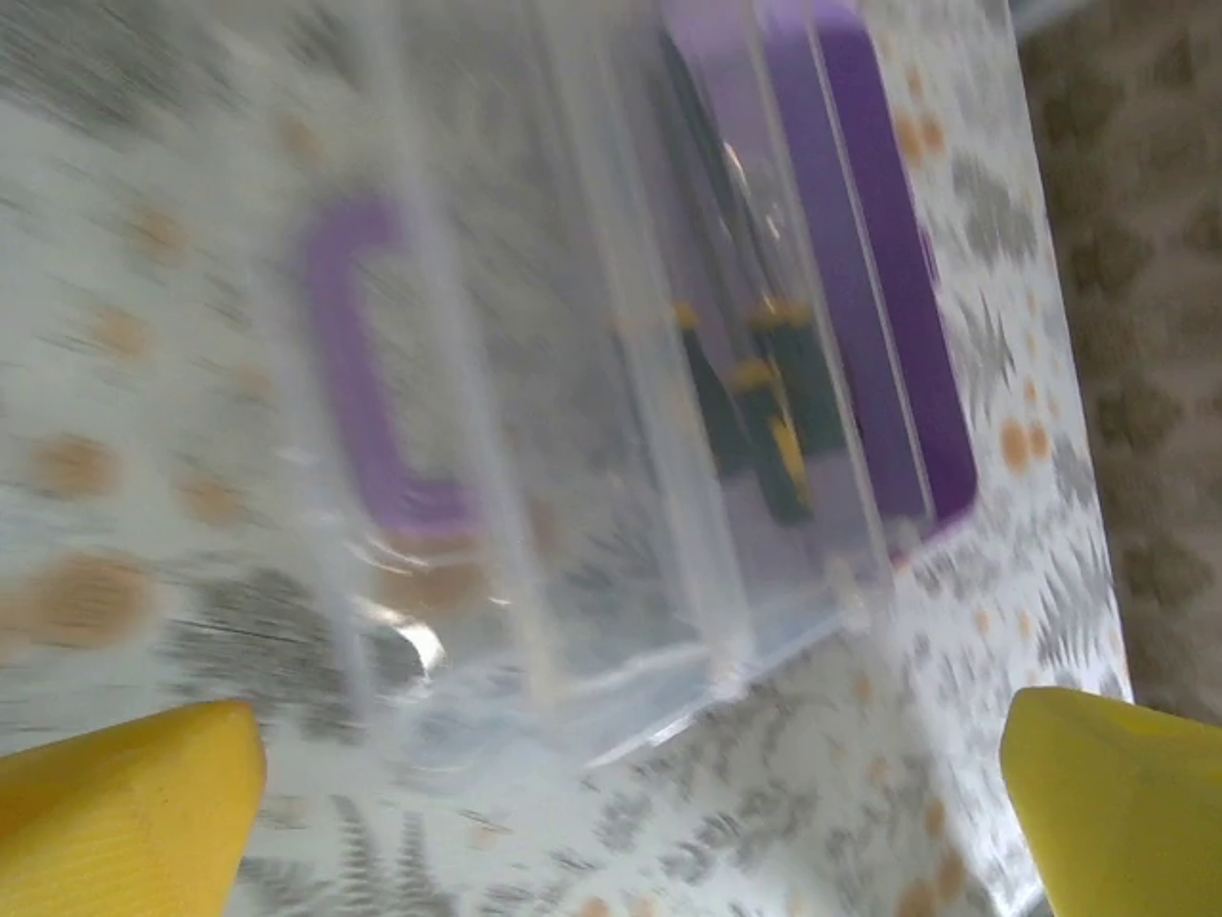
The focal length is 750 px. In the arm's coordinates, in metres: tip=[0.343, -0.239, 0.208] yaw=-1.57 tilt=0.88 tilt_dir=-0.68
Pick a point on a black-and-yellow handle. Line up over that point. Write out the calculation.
Black-and-yellow handle: at (783, 325)
Going straight down, the gripper lands at: (279, 653)
Error right in the image ≈ 0.148 m
Error up in the image ≈ 0.116 m
Image right, in the arm's axes = (cos(yaw), sin(yaw)) = (cos(-1.57), sin(-1.57)) = (0.001, -1.000)
Image up, in the arm's axes = (-sin(yaw), cos(yaw)) = (1.000, 0.001)
Move = error right × image right + error up × image up = 0.148 × (0.001, -1.000) + 0.116 × (1.000, 0.001) = (0.116, -0.148) m
Target = tip + move = (0.343, -0.239) + (0.116, -0.148) = (0.459, -0.387) m
Distance to move = √(0.116² + (-0.148)²) = 0.188 m
Already lined up (within 0.02 m)? 0.188 ≥ 0.02, so no
